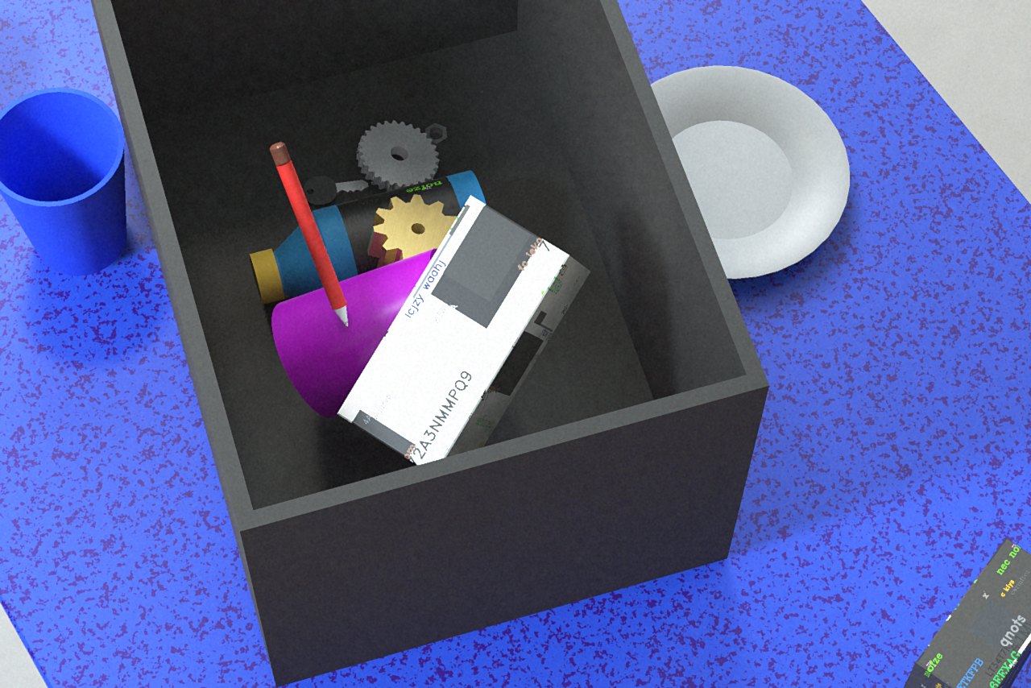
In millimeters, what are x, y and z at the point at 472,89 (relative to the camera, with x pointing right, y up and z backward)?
(-27, 157, -1474)

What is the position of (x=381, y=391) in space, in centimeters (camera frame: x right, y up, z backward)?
(-6.7, -2.4, -120.2)

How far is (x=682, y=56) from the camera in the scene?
1.491 metres

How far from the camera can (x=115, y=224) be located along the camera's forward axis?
138.2cm

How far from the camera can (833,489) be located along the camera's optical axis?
135.8 cm

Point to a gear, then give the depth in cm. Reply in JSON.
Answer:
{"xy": [407, 230], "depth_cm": 132.9}

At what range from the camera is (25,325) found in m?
1.399

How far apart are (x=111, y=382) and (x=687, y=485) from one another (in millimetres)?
363

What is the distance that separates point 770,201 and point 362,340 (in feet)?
0.966

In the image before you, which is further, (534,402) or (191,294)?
(534,402)

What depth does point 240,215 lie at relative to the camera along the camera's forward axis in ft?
4.696

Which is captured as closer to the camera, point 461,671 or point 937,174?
point 461,671

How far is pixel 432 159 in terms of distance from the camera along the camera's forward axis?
1.440 m

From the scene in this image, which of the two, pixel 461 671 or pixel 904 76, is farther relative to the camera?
pixel 904 76

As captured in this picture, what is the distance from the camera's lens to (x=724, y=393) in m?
1.140

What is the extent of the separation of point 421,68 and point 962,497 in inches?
16.64

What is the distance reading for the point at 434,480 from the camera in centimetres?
112.1

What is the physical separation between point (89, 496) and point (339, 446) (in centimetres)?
14.3
